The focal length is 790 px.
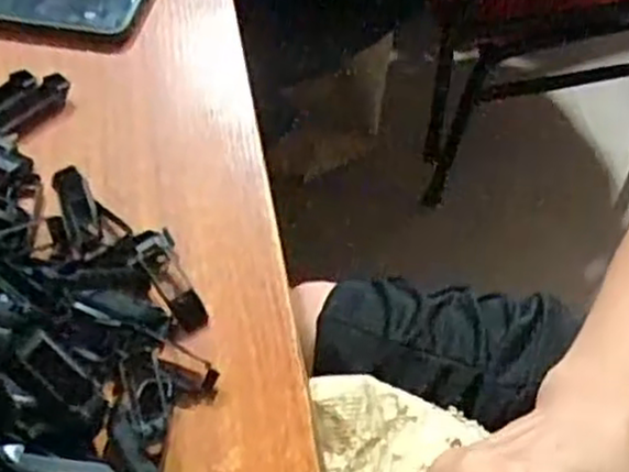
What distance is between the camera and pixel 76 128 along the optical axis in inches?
20.22

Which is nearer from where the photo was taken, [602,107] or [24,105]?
[24,105]

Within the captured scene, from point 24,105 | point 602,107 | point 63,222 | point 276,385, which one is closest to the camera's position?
point 276,385

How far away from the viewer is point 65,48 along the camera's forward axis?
1.801 feet

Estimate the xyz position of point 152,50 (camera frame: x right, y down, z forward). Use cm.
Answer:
(-10.7, -12.6, 54.6)

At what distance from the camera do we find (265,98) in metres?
1.04

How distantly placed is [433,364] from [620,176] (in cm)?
75.8

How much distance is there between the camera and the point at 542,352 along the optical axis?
0.50m

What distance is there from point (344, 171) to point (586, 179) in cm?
37.1

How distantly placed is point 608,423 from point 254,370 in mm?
197

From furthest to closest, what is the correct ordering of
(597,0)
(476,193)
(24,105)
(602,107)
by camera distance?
(476,193) > (602,107) > (597,0) > (24,105)

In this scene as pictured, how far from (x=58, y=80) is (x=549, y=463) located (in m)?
0.40

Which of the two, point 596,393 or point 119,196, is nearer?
point 596,393

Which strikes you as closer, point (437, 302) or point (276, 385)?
point (276, 385)

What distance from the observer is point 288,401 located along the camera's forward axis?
414 millimetres

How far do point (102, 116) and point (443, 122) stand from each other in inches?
24.21

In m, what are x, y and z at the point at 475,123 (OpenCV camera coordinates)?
(0.222, -0.154, 1.055)

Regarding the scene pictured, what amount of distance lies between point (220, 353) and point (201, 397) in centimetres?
2.5

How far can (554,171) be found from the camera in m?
1.14

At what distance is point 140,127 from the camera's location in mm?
517

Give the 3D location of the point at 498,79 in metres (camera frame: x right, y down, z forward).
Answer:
(0.238, -0.202, 0.985)

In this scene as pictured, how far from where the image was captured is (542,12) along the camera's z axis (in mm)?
877

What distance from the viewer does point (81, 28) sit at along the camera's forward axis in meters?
0.56
